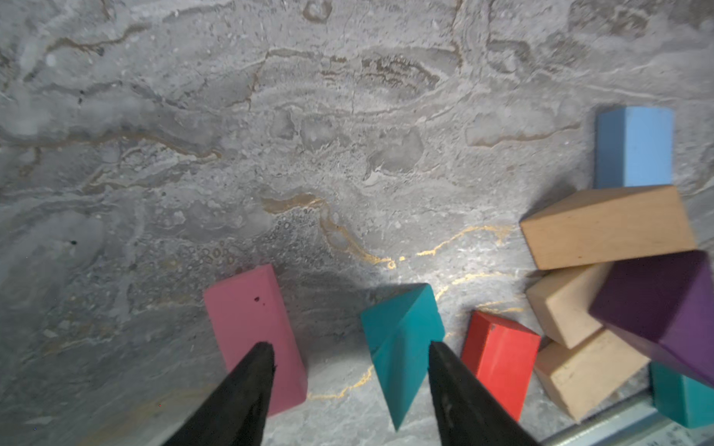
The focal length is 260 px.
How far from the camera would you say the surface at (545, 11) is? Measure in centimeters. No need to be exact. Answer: about 14 cm
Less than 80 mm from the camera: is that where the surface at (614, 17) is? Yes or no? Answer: no
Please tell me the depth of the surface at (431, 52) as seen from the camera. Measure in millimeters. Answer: about 134 mm
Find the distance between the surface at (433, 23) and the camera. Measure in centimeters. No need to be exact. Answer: about 13 cm
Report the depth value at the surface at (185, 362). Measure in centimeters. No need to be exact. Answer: about 13 cm
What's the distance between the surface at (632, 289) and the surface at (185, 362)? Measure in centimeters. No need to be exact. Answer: about 22 cm
